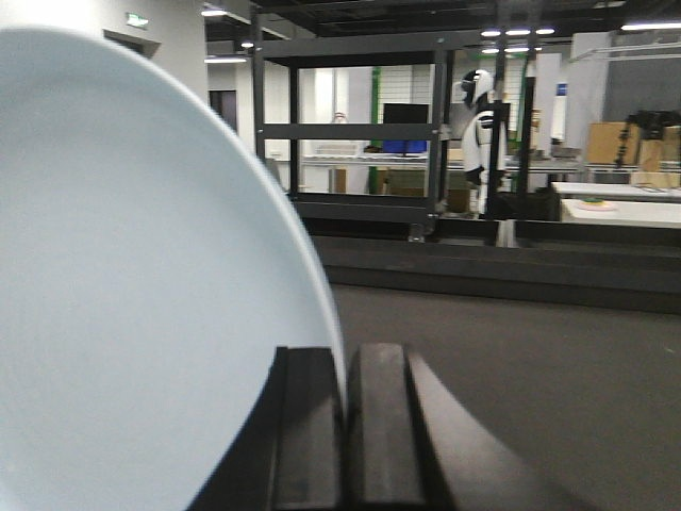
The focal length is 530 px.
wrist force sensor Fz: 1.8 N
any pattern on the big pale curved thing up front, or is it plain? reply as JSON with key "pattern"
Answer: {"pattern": "plain"}
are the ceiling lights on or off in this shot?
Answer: The ceiling lights are on.
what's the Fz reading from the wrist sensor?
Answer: 1.8 N
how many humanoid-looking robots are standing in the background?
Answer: There is one humanoid-looking robot in the background.
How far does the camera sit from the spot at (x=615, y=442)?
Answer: 0.598 m
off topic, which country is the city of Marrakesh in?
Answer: Morocco
